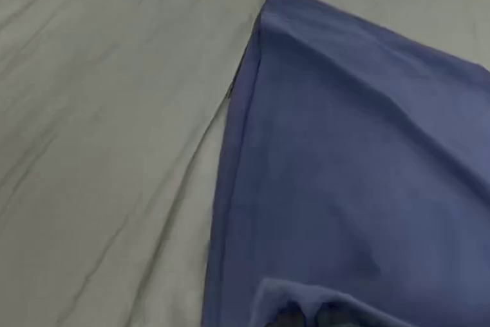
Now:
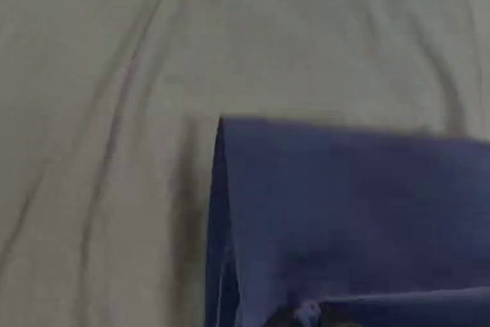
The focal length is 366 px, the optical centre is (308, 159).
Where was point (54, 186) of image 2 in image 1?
[110, 263]
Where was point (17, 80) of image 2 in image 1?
[86, 162]
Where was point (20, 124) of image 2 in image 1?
[86, 203]
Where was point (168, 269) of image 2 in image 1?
out of view
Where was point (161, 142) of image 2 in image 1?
[204, 245]
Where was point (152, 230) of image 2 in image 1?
[187, 316]
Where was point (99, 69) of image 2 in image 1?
[159, 170]
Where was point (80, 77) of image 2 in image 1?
[142, 174]
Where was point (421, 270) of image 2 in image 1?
out of view
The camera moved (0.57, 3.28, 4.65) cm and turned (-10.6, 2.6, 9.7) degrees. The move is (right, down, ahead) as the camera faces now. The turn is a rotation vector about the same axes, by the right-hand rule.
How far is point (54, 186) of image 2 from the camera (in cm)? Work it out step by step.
Match in image 1: (110, 263)
Lens distortion: too large to triangulate
Estimated depth ≈ 14.9 cm
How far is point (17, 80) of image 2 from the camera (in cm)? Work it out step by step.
Match in image 1: (86, 162)
Lens distortion: too large to triangulate
Estimated depth ≈ 16.1 cm
